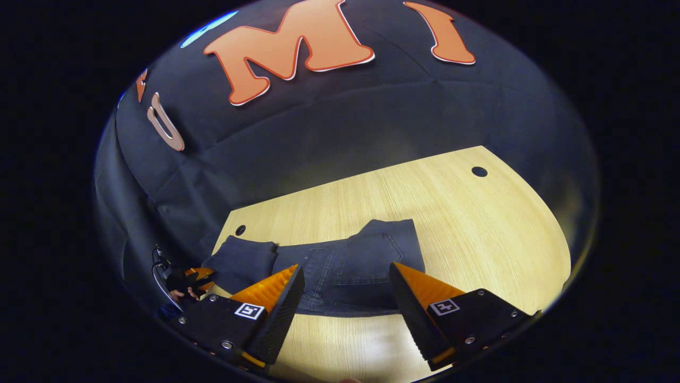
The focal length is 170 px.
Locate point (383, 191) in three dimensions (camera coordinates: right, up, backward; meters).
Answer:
(0.122, 0.013, -0.482)

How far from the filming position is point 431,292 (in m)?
0.085

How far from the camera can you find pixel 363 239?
12.25 inches

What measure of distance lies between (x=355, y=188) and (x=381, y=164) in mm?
124

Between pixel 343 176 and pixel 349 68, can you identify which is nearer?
pixel 349 68

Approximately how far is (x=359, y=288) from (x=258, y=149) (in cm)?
47.9

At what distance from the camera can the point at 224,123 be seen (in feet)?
1.178

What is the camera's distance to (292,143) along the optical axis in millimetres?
447

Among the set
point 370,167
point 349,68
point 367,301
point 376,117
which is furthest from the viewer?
point 370,167

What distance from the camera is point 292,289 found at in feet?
0.366

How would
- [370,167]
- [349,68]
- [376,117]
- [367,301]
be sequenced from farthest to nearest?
[370,167] → [376,117] → [349,68] → [367,301]

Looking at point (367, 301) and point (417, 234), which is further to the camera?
point (417, 234)

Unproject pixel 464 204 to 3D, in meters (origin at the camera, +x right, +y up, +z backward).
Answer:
(0.308, -0.023, -0.347)

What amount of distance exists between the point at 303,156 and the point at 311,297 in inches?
16.44

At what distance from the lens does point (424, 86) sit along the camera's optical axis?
1.018ft

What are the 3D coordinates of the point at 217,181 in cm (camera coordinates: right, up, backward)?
(-49.2, 6.3, -54.3)

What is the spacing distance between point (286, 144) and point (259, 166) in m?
0.135

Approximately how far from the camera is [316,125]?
1.335ft

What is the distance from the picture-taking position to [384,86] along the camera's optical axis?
0.320 metres

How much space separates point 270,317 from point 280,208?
54.5 cm

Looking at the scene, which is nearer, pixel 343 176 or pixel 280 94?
pixel 280 94

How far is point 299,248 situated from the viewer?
404 millimetres

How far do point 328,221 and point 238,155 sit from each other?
370 mm
